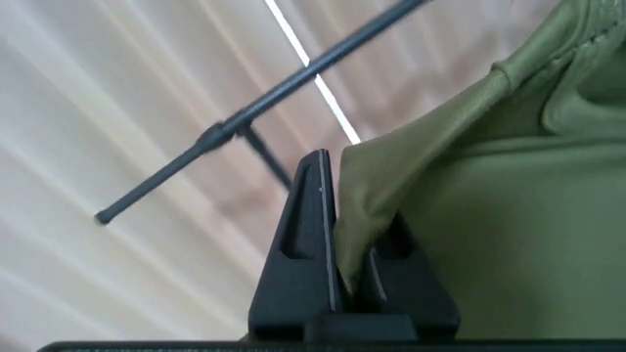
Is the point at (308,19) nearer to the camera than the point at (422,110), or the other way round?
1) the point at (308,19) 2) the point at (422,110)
1
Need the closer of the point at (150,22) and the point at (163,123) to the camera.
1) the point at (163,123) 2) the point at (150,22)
2
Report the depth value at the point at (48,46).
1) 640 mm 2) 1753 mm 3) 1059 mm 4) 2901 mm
1
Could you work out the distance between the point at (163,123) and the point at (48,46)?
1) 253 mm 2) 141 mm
1
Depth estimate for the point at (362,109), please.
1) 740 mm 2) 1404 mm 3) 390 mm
1
